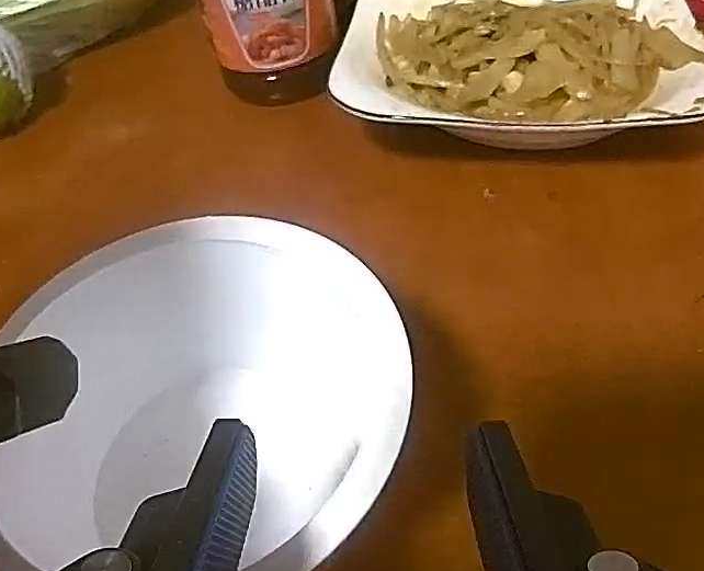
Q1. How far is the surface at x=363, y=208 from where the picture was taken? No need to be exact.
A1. 10in

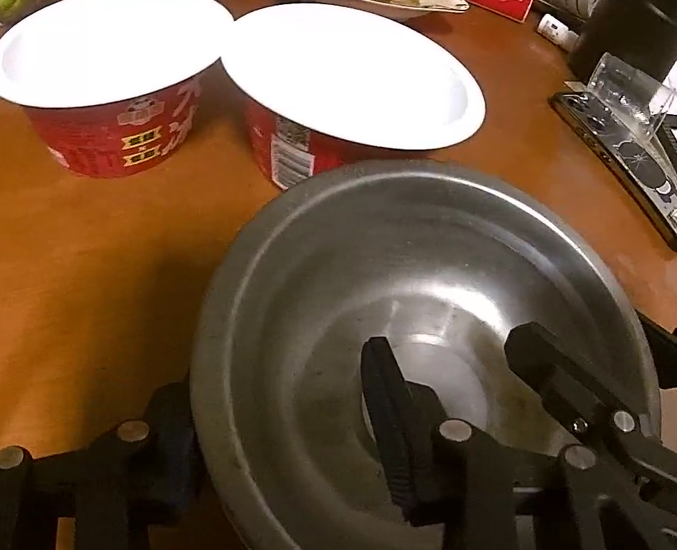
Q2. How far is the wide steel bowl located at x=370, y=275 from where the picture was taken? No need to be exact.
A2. 6in

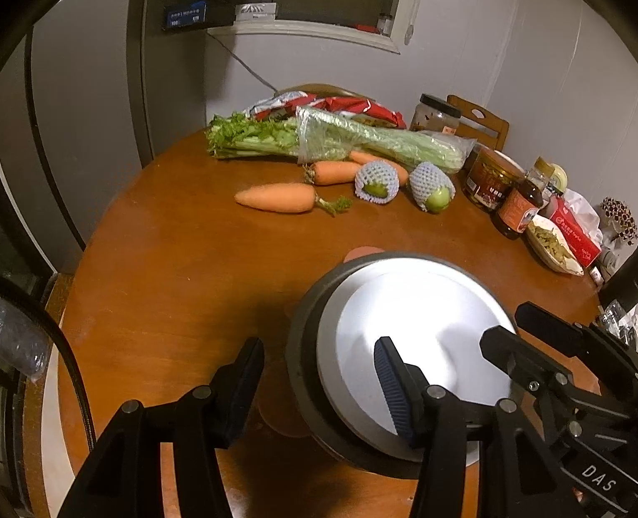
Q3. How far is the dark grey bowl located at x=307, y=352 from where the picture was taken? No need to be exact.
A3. 4in

